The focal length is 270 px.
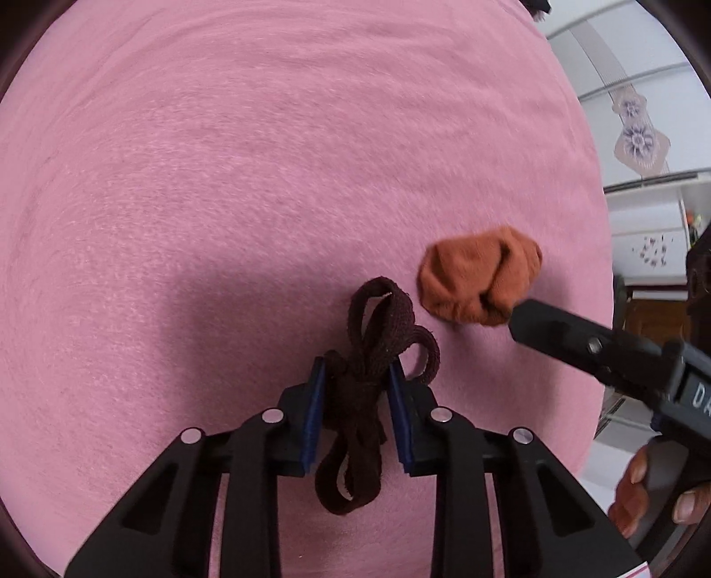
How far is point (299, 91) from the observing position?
0.101m

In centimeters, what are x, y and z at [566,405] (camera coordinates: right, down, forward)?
(19.7, 10.2, 18.6)

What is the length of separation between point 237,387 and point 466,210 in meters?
0.137

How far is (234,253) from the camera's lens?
95 millimetres

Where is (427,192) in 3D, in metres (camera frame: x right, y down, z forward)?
(0.035, -0.051, 0.124)

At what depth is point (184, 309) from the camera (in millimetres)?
88

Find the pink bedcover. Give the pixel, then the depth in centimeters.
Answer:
[222, 200], 9.3 centimeters

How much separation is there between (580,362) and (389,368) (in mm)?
91

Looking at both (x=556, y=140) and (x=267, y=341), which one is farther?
(x=556, y=140)

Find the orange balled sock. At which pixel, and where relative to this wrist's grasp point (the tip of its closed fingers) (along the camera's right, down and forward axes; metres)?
(480, 275), offset (0.059, -0.045, -0.010)

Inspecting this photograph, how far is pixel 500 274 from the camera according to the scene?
120 millimetres

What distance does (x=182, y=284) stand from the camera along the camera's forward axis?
0.288ft

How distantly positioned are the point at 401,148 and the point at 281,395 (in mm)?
122

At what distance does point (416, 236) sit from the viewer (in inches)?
4.81

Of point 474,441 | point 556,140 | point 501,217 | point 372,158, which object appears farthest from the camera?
point 556,140

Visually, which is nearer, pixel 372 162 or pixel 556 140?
pixel 372 162

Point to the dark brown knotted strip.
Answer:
(355,400)

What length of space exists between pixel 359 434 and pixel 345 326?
4.5cm

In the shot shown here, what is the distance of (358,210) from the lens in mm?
112

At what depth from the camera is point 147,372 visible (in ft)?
0.269
